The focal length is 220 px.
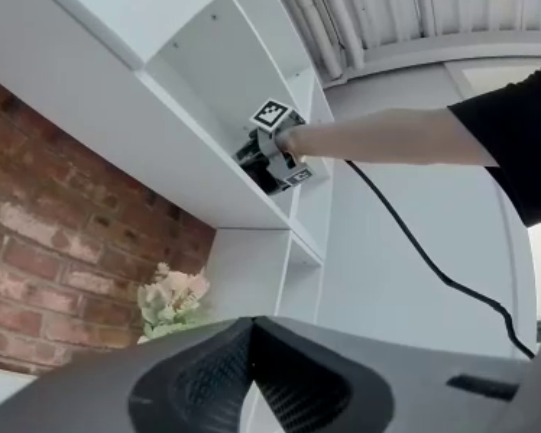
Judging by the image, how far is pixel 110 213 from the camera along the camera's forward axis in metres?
0.415

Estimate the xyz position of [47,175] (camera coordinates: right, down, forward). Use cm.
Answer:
(-42.7, -7.7, 29.3)

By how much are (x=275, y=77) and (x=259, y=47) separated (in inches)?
3.42

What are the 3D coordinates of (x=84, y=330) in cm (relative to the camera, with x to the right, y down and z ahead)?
(-39.1, 25.2, 34.3)

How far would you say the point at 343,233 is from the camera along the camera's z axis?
3.650 feet

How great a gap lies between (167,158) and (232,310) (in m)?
0.353

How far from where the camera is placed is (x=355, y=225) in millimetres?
1104

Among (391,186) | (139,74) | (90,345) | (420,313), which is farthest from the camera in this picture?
(391,186)

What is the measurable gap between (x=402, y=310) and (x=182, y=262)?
91.1 cm

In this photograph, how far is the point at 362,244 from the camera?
41.30 inches

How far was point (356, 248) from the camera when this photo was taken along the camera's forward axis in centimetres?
105.5

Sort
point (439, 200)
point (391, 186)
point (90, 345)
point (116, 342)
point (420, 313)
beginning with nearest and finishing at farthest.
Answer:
point (90, 345) → point (116, 342) → point (420, 313) → point (439, 200) → point (391, 186)

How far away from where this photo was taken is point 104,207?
0.402m

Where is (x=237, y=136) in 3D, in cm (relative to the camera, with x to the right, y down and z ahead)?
(-10.7, -27.0, 70.5)

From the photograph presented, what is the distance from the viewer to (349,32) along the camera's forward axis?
1.013m

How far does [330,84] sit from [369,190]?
82.4 cm

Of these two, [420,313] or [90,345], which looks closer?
[90,345]

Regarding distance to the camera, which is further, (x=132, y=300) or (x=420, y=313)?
(x=420, y=313)

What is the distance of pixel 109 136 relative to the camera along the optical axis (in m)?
0.284

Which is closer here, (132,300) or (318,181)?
(132,300)

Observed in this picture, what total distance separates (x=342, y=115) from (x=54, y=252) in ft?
5.462

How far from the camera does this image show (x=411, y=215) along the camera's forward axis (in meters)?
0.997

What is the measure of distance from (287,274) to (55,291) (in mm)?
647
